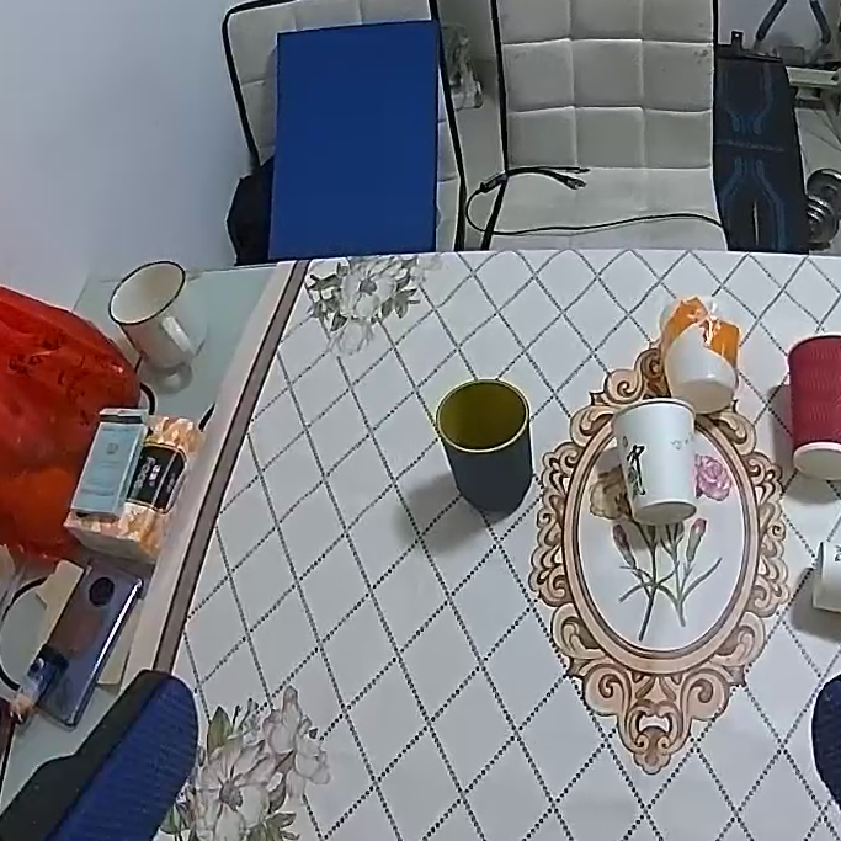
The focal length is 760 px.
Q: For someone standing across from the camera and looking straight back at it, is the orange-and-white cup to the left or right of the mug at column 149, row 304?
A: left
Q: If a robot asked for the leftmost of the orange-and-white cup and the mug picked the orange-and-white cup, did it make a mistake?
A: yes
